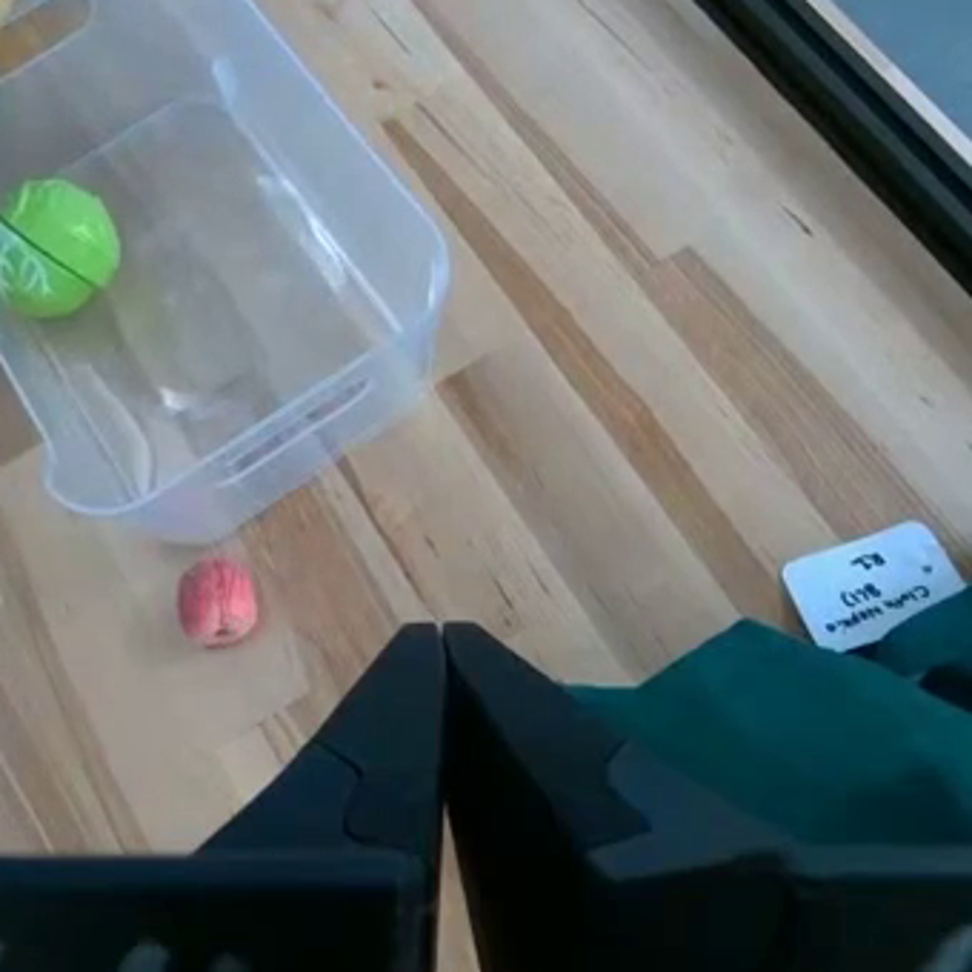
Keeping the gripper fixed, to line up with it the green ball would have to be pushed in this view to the right.
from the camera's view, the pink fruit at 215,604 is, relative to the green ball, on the right.
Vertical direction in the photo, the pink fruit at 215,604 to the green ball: up.
